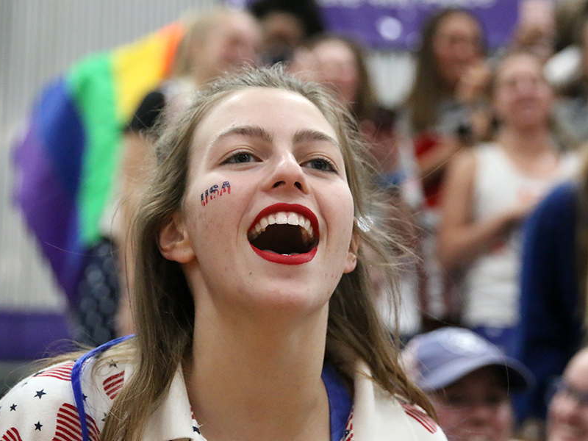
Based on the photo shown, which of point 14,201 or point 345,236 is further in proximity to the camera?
point 14,201

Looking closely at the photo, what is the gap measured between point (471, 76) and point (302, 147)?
4.70 metres

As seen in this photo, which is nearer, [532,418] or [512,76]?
[532,418]

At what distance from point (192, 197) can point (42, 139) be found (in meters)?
4.36

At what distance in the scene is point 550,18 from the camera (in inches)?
377

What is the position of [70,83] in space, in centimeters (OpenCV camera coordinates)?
(-99, -61, 786)

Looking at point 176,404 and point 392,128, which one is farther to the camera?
point 392,128

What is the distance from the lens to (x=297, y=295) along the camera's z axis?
3.25 metres

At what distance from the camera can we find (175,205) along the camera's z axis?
3.73 m

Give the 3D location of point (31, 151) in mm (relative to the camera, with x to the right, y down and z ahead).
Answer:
(-1166, -309, 7908)

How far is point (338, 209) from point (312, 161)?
150 millimetres

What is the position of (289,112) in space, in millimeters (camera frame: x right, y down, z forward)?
(-8, -222, 3660)

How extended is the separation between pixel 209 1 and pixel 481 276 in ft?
12.4

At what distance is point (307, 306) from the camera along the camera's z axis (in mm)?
3291

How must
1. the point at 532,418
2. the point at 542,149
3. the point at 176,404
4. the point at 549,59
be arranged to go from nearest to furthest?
the point at 176,404
the point at 532,418
the point at 542,149
the point at 549,59

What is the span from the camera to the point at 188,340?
3750 mm

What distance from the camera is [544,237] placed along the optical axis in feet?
21.9

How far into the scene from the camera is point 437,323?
23.4 feet

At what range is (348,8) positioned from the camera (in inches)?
397

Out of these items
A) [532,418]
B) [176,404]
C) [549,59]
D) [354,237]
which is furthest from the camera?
[549,59]

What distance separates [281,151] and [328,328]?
668mm

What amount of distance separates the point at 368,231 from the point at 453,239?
3.23 meters

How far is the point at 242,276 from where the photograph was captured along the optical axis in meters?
3.29
